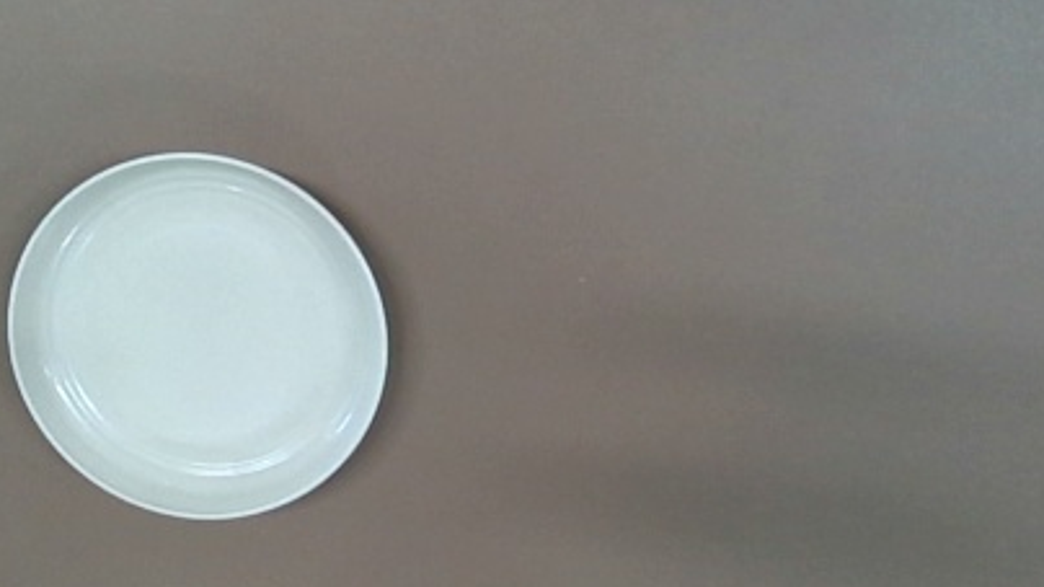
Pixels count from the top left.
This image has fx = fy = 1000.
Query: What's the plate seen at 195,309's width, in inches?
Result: 7.9 in
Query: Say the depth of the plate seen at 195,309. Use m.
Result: 0.535 m
